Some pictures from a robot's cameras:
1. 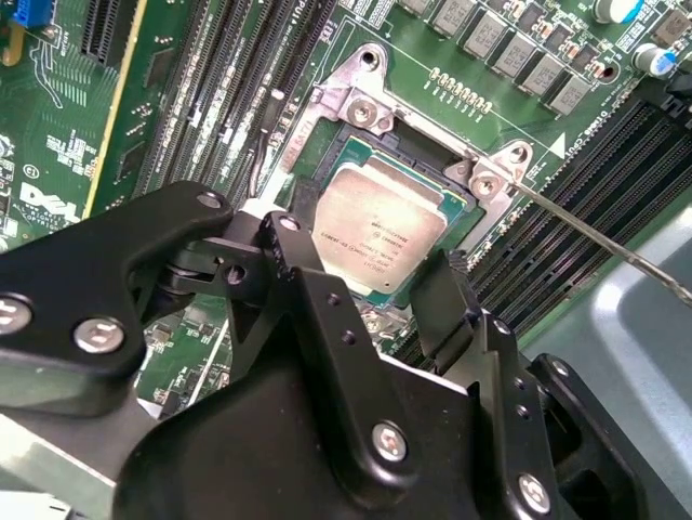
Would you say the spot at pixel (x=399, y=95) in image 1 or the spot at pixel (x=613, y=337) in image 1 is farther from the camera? the spot at pixel (x=613, y=337) in image 1
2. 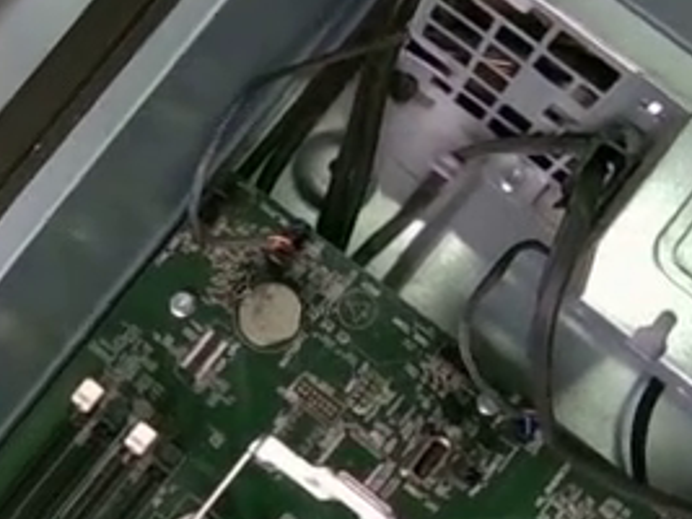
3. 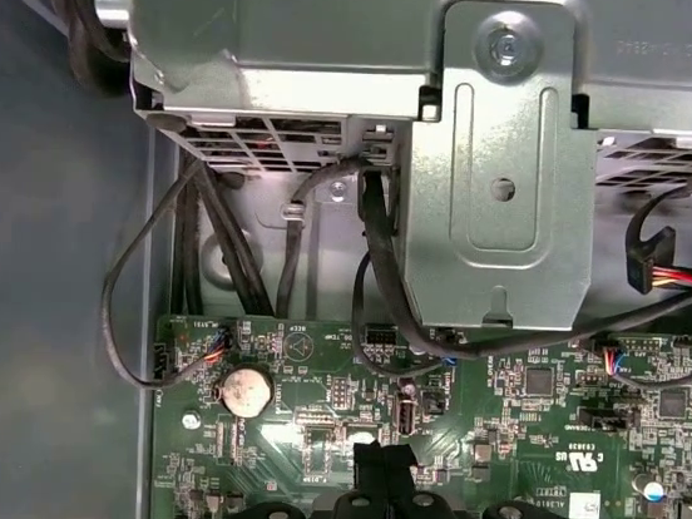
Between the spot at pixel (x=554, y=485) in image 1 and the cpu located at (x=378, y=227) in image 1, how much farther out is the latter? 3 inches
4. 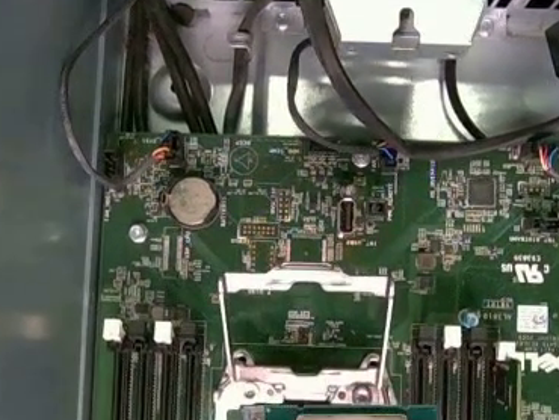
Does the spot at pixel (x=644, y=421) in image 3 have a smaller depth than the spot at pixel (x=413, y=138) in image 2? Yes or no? yes
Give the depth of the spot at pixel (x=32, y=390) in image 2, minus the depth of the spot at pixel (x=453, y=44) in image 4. 5 inches
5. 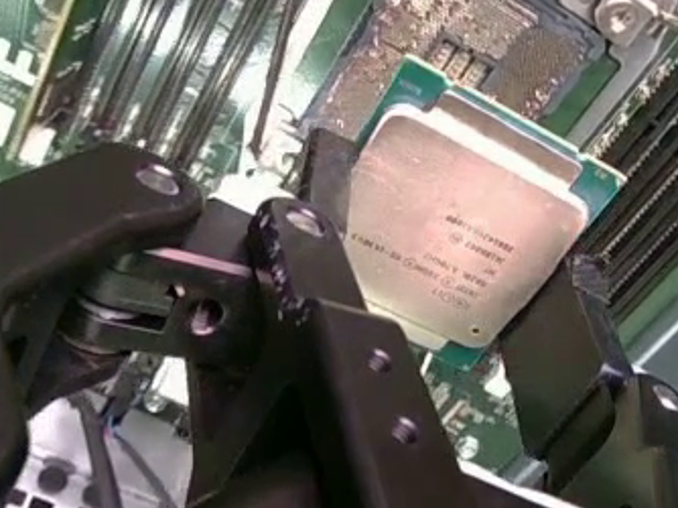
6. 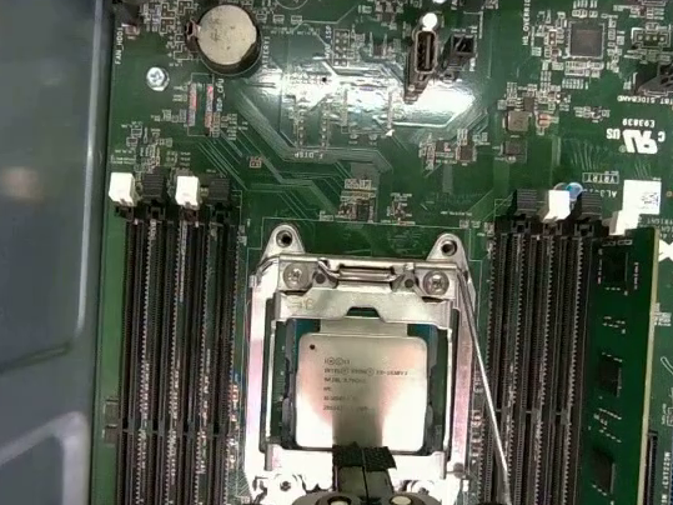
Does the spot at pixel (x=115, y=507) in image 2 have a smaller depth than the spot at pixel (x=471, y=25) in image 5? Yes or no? no
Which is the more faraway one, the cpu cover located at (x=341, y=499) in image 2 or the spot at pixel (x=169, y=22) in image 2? the cpu cover located at (x=341, y=499) in image 2
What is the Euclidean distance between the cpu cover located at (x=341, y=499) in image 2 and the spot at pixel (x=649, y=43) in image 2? 6 inches
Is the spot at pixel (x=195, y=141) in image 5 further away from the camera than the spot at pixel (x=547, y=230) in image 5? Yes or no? yes
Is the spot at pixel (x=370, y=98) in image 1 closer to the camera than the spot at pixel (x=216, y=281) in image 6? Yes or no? yes
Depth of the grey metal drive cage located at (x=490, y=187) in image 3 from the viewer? 5 inches
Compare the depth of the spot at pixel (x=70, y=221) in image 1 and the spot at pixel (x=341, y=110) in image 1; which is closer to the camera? the spot at pixel (x=341, y=110) in image 1
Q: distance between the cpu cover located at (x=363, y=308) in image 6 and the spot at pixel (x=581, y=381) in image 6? 3 inches
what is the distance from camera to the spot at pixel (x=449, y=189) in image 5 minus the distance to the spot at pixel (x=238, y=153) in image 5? -3 inches
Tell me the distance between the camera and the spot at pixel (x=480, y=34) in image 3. 5 inches
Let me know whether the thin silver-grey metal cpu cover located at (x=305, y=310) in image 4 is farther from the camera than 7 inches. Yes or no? yes
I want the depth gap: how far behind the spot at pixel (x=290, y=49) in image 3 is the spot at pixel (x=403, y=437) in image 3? 3 inches
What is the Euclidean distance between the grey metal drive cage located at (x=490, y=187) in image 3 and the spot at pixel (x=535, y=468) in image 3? 6 inches
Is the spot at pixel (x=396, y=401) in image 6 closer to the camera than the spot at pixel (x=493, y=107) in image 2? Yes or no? yes
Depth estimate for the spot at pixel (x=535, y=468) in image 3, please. 8 inches
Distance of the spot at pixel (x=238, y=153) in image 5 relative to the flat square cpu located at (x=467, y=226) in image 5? 3 inches
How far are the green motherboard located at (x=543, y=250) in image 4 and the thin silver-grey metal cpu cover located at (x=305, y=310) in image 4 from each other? 4 inches
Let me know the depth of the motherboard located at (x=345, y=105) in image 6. 7 inches
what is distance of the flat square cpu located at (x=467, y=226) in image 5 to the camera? 6 inches
